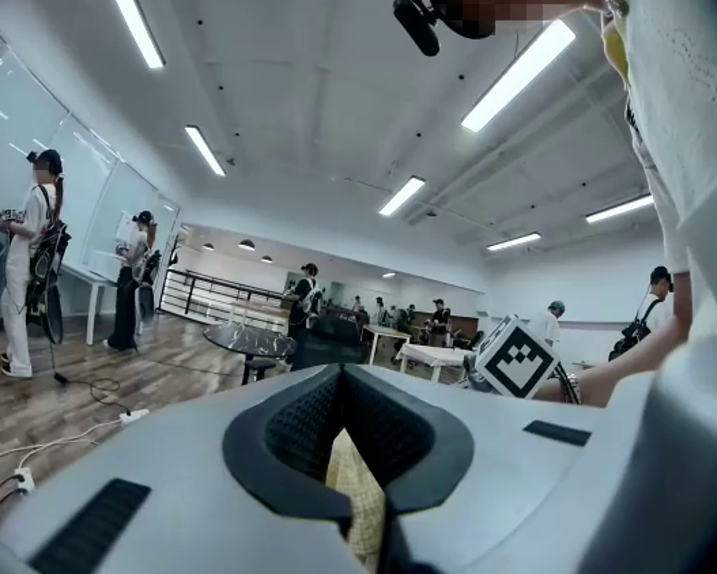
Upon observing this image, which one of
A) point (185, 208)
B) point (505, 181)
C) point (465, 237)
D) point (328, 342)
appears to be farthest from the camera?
point (465, 237)

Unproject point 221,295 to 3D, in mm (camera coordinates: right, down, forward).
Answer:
(-3752, 305, 4903)

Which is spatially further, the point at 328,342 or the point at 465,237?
the point at 465,237

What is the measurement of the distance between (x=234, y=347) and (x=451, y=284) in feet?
20.57

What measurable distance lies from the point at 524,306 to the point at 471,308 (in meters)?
2.23

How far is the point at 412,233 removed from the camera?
5909 mm

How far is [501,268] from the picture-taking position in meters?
6.18

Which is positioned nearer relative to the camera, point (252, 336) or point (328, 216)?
point (252, 336)

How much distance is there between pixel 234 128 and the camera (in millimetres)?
3217

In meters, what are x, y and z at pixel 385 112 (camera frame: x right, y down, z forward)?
(0.509, -2.867, 2.681)

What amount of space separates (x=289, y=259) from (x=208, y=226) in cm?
255.6

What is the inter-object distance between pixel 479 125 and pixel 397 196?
6.213ft

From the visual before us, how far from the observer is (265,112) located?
284.1cm

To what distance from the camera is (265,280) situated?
596.0 cm

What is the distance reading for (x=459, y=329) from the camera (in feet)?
23.23

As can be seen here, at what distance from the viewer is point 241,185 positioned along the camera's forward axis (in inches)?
183.16

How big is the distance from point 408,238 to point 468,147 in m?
3.15

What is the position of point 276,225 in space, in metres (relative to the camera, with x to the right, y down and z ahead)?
(-2.126, -1.608, 4.902)

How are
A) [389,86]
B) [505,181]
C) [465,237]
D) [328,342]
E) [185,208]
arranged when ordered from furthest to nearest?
1. [465,237]
2. [185,208]
3. [505,181]
4. [389,86]
5. [328,342]

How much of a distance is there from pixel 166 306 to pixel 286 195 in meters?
4.55

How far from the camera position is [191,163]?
144.66 inches

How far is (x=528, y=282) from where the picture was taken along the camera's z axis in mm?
5165
